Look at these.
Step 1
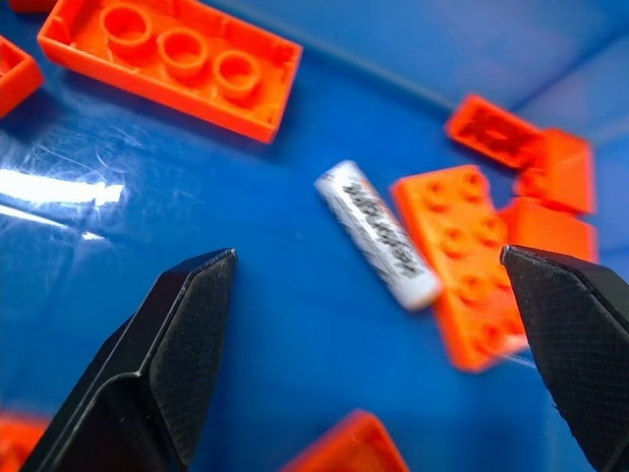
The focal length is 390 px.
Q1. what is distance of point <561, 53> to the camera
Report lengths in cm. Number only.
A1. 12.5

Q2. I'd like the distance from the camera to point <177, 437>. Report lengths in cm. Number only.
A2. 6.4

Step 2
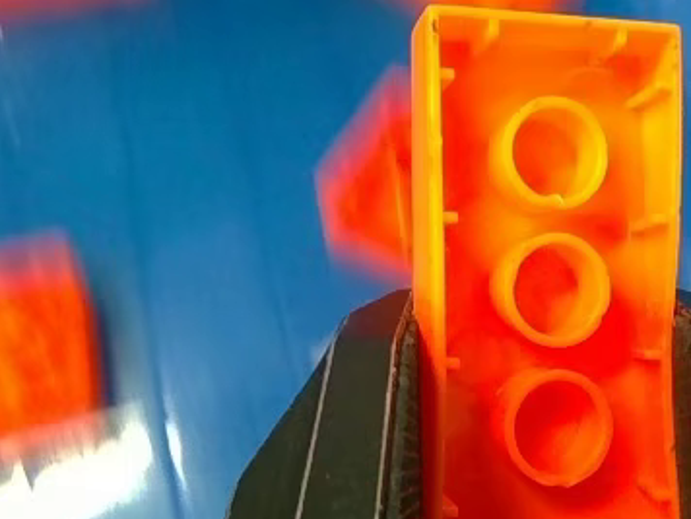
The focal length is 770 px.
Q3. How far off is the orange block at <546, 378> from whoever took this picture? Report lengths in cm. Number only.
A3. 8.4

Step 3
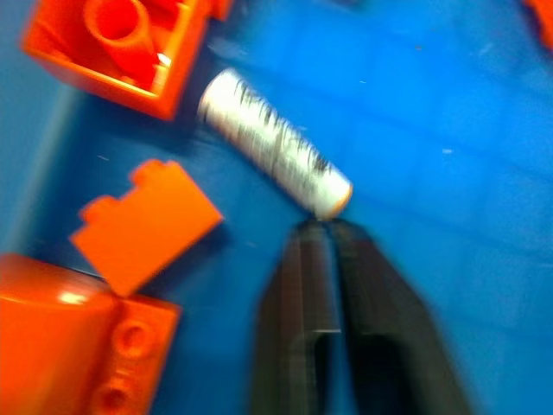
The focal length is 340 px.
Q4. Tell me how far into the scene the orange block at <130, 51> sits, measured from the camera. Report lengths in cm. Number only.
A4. 8.1

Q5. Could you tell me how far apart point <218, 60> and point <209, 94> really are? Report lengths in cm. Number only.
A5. 1.5

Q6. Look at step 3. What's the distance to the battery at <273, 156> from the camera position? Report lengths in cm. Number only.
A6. 9.5

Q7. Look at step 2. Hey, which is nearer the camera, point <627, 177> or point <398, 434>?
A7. point <398, 434>

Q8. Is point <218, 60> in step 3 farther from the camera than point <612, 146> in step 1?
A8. No.

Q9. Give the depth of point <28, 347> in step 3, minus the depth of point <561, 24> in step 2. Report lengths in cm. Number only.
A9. -2.1

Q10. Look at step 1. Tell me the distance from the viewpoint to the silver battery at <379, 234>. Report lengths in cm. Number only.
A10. 10.9

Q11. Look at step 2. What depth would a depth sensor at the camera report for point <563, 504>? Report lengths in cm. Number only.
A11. 8.5

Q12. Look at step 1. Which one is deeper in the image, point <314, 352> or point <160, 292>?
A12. point <314, 352>

